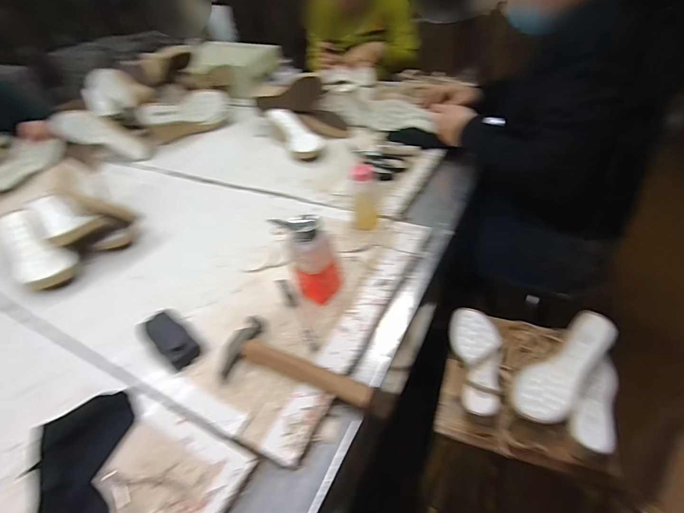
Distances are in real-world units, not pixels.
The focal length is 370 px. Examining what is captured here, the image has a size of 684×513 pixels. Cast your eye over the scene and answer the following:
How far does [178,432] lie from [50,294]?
16.01 inches

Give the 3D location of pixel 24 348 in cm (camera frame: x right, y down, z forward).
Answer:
(-47.7, 13.8, 57.7)

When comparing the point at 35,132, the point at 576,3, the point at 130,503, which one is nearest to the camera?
the point at 130,503

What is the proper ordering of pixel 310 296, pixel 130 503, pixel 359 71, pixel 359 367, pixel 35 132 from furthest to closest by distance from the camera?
1. pixel 359 71
2. pixel 35 132
3. pixel 310 296
4. pixel 359 367
5. pixel 130 503

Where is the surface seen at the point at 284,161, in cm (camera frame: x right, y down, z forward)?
(-14.0, -23.4, 92.0)

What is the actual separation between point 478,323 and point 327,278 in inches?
13.72

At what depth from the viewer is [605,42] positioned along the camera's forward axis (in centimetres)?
59.8

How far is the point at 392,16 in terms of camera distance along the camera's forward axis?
130.6cm

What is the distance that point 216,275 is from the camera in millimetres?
649

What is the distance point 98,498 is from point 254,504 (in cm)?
16.1

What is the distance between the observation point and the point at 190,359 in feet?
1.68

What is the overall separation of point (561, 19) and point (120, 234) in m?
0.92

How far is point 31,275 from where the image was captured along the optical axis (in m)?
0.67

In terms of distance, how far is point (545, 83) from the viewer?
0.68 m

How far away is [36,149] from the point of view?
42.04 inches

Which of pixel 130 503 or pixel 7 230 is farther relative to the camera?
pixel 7 230

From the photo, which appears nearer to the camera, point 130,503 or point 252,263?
point 130,503

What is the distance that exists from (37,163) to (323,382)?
1.11m

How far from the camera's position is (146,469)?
41.2 cm

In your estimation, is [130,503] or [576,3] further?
[576,3]

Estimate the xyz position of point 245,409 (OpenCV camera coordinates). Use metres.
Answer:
(-0.114, 0.182, 0.450)

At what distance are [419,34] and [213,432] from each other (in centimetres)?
141.7

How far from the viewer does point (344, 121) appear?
101.0cm
